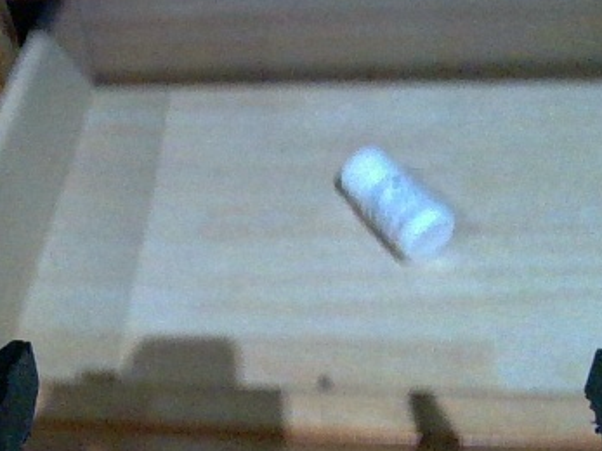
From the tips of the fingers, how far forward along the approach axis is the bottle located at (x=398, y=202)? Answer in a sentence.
The forward distance from the fingertips along the gripper's axis to the bottle located at (x=398, y=202) is 8.6 in.
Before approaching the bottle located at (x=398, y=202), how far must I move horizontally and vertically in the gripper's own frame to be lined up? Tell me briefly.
Move 2.5 in right and 3.4 in down.
